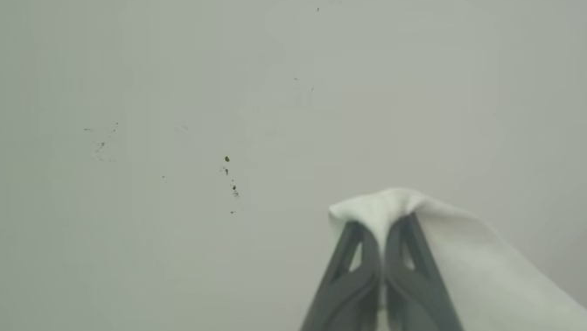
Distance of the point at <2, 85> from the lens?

It's roughly 412 mm from the lens.

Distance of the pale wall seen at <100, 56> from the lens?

It's roughly 421 mm from the lens.

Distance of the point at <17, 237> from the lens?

It's roughly 410 mm from the lens.

